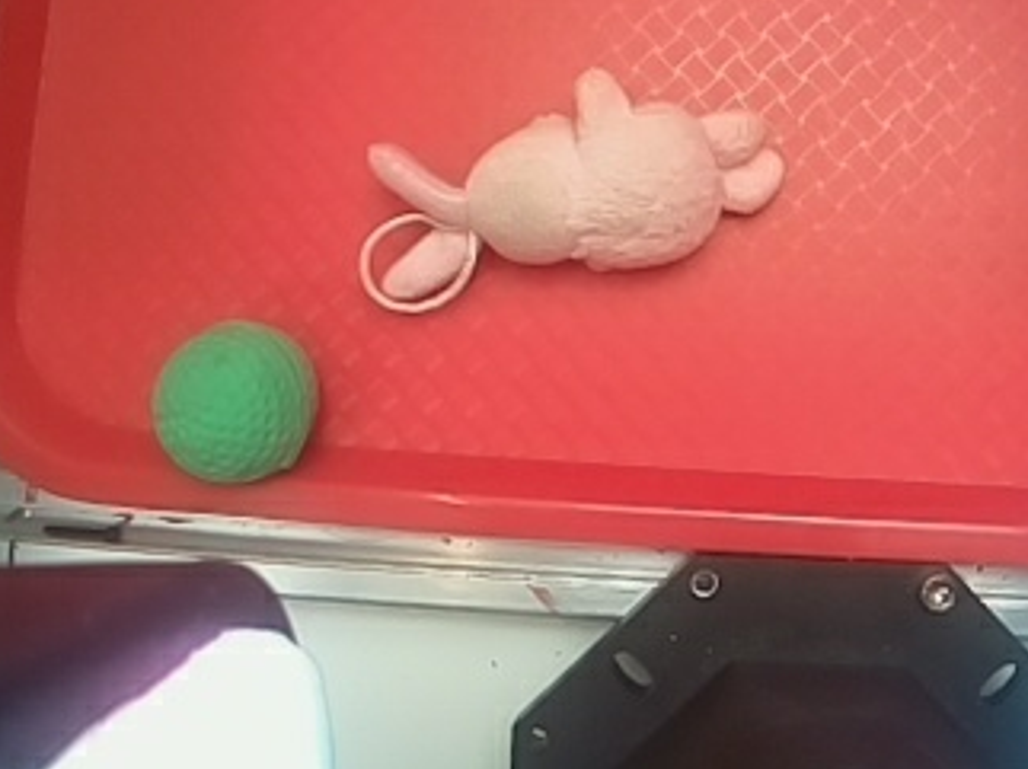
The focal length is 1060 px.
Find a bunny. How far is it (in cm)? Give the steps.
Pixel: (620, 186)
Opposite edges: (417, 208), (765, 140)
Size in the image = sqrt((765 - 417)^2 + (208 - 140)^2) = 355 px
Actual size ≈ 10.0 cm
Depth = focal length * actual size / size in the image = 1060 * 10.0 / 355 = 29.9 cm
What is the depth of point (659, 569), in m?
0.30
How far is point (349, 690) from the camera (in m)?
0.30
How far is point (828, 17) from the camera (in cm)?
31.6
